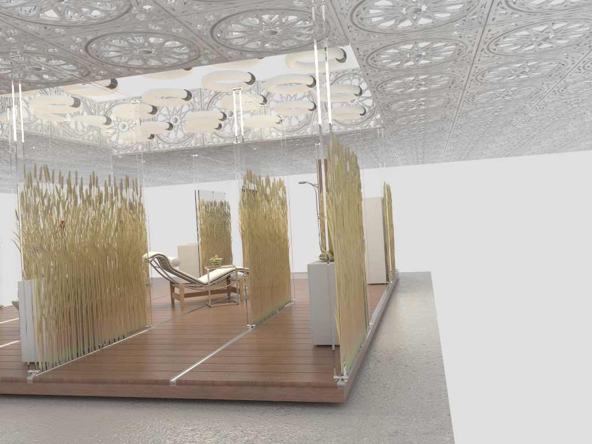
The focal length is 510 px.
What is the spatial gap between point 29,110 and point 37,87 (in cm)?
25

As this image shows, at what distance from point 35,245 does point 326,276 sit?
2.42 meters

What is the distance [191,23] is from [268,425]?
3.16 metres

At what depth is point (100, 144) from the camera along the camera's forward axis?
5091 mm

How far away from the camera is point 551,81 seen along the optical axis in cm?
683

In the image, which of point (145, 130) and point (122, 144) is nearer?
point (122, 144)

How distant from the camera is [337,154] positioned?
144 inches

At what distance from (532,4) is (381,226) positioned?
15.6 feet

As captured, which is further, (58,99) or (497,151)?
(497,151)

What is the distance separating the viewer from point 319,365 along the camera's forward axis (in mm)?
3936

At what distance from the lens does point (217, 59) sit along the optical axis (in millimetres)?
5150

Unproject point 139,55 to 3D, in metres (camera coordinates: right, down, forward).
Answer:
(-1.50, -1.59, 4.92)

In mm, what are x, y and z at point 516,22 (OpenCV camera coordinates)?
(1990, -1802, 4625)

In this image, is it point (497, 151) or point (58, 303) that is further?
point (497, 151)

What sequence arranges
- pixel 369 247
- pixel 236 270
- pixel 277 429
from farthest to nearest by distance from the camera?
pixel 369 247, pixel 236 270, pixel 277 429

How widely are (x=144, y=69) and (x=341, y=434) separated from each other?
4.09 m

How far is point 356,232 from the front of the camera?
4414mm

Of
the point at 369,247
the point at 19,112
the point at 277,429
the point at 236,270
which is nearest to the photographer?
the point at 277,429

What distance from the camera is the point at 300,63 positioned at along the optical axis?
20.8ft

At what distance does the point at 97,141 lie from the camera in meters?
5.06

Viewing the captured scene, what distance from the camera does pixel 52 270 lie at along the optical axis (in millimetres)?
4334

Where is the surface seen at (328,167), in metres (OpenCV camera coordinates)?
(0.22, -0.37, 3.51)

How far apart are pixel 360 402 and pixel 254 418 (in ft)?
2.44
